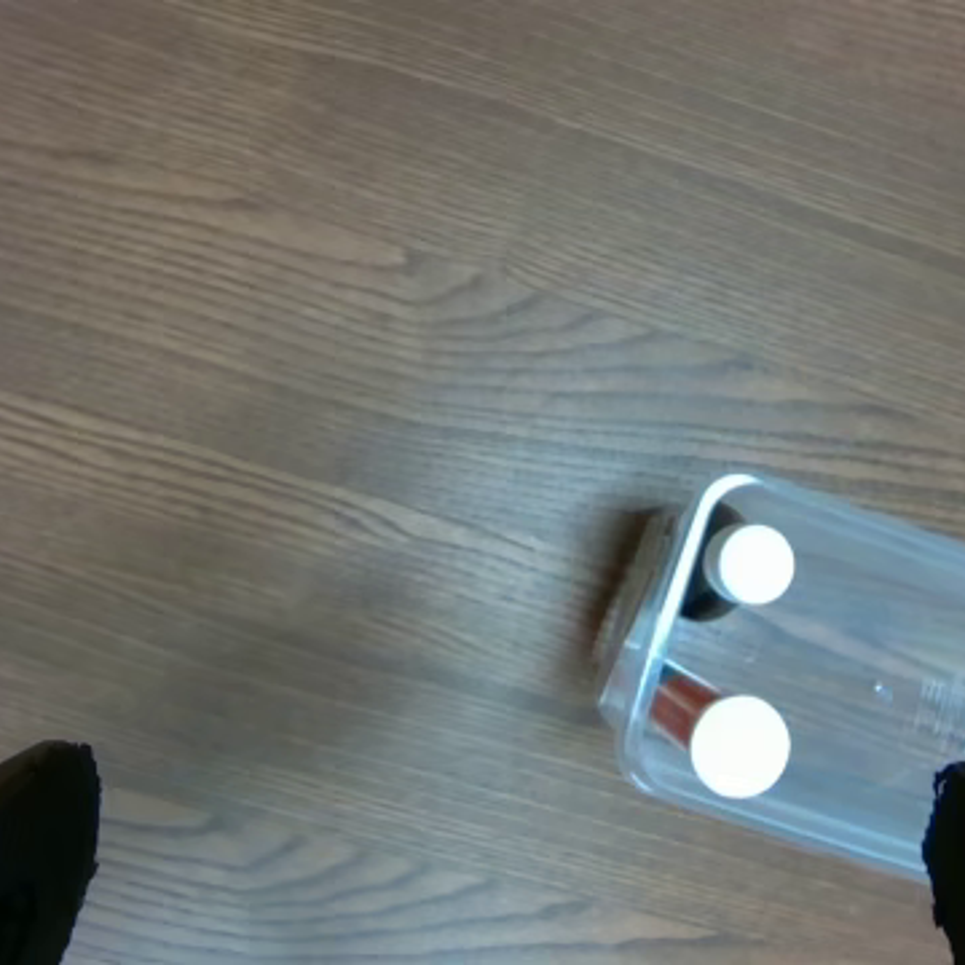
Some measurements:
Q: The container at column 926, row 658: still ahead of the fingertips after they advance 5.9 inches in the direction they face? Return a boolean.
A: true
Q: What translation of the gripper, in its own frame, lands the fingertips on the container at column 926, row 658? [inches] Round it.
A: right: 9 inches, down: 8 inches, forward: 12 inches
